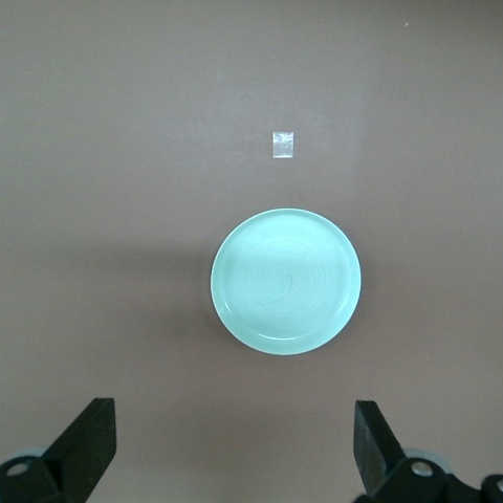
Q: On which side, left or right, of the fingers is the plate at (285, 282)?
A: Right
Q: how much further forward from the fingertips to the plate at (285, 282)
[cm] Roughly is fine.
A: Approx. 35cm
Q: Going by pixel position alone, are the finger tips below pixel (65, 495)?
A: No
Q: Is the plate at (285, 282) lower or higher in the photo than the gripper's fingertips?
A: Higher
